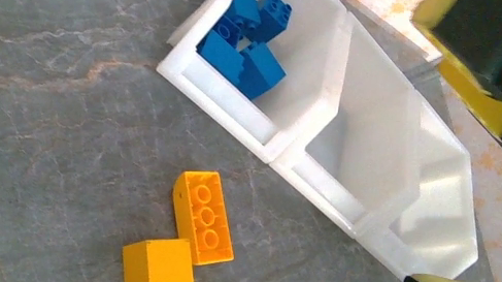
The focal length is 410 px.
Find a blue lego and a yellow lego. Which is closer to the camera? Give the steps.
Blue lego: at (263, 72), depth ≈ 35.9 cm
Yellow lego: at (201, 218), depth ≈ 28.4 cm
Depths: 28.4 < 35.9
Answer: yellow lego
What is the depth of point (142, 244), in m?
0.243
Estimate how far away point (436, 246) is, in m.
0.425
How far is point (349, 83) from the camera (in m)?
0.454
